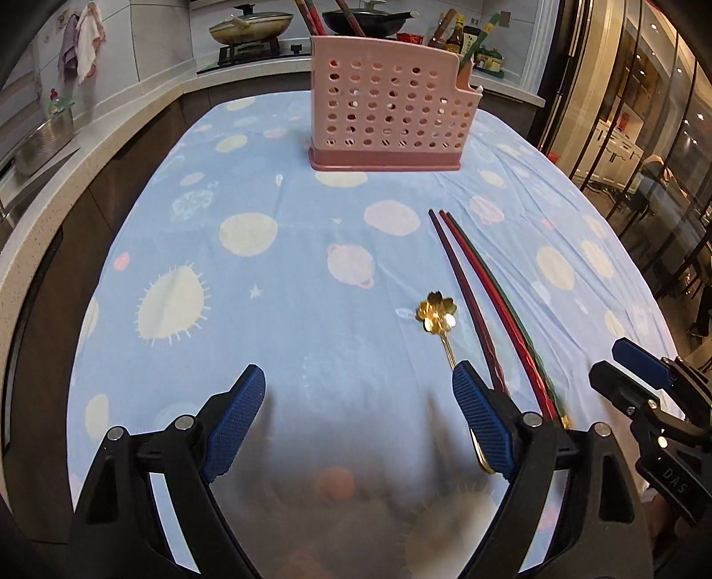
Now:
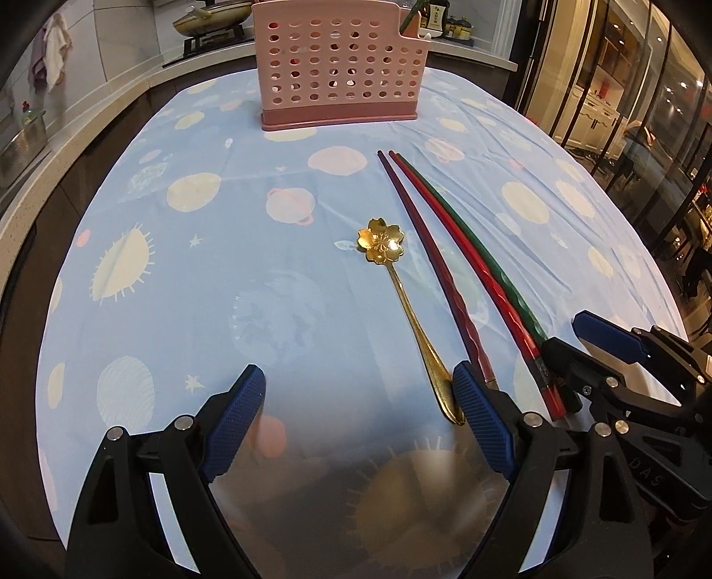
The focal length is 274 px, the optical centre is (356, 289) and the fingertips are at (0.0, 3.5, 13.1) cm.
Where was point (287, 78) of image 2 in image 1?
[343, 120]
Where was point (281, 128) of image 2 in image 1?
[331, 169]
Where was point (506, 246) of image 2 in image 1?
[538, 316]
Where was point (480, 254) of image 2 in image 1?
[516, 324]
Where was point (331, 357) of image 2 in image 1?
[393, 417]
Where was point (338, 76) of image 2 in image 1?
[393, 124]
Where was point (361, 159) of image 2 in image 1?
[414, 218]
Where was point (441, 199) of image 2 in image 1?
[486, 267]
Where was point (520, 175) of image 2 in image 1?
[551, 237]
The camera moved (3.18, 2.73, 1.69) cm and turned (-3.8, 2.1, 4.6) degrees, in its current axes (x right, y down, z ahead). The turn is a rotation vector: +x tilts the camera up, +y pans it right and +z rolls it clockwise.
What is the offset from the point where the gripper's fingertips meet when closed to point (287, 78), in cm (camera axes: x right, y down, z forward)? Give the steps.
In image 1: (343, 120)
Lens distortion: too large to triangulate
Depth by eye ≈ 20.1 cm
Right of the camera ≈ -6.7 cm
Down from the camera ≈ -20.4 cm
From the fingertips = (right, down, depth) - fingertips = (-6.7, -20.4, 20.1) - (0.0, 3.5, 13.1) = (-6.7, -23.9, 7.0) cm
Between the fingers? no
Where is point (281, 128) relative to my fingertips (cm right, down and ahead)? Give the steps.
In image 1: (331, 169)
Lens distortion: too large to triangulate
Depth by eye ≈ 24.3 cm
Right of the camera ≈ -7.9 cm
Down from the camera ≈ -16.8 cm
From the fingertips = (right, down, depth) - fingertips = (-7.9, -16.8, 24.3) - (0.0, 3.5, 13.1) = (-7.9, -20.3, 11.2) cm
Between the fingers? no
